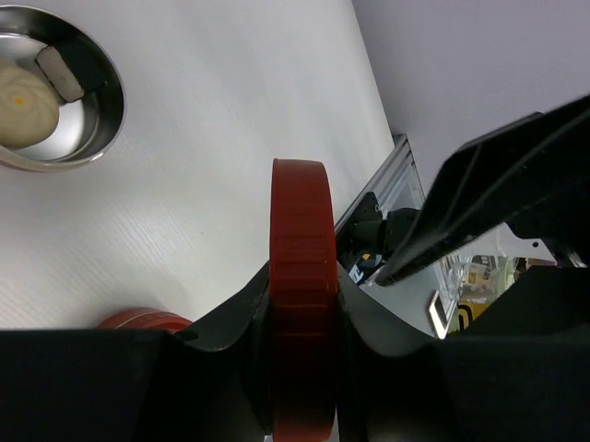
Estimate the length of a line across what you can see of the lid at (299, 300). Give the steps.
Physical size ≈ 1.9 cm
Edges: (270, 300), (336, 300)
Size in the image = 336 - 270 = 66 px
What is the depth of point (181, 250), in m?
0.40
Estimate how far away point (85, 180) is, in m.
0.33
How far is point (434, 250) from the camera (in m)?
0.15
